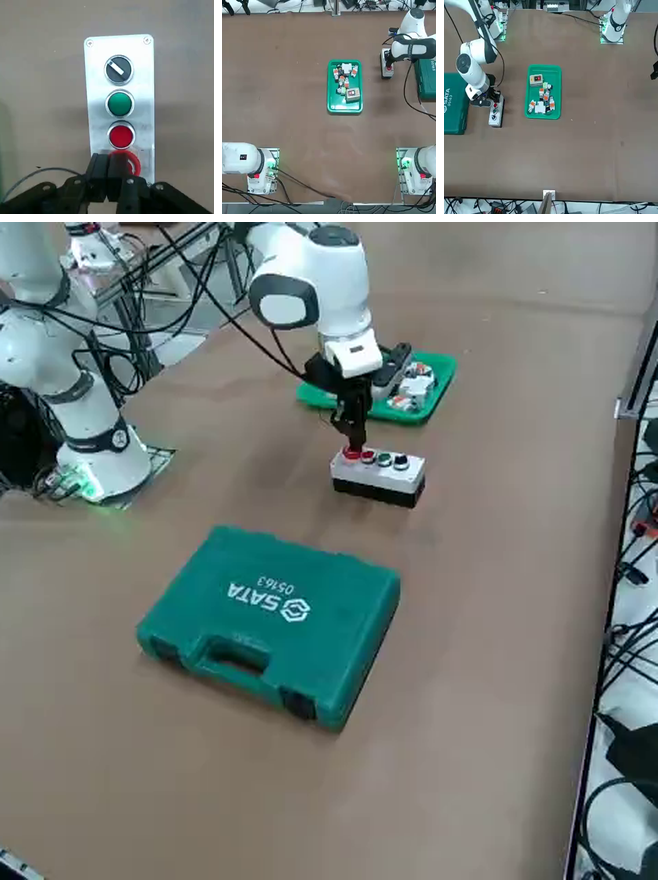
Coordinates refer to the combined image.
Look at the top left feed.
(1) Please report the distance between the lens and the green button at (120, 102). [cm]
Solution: 17.2
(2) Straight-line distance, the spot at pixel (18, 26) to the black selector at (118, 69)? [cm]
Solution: 18.1
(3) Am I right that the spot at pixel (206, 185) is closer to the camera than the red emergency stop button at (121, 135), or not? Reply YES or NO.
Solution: NO
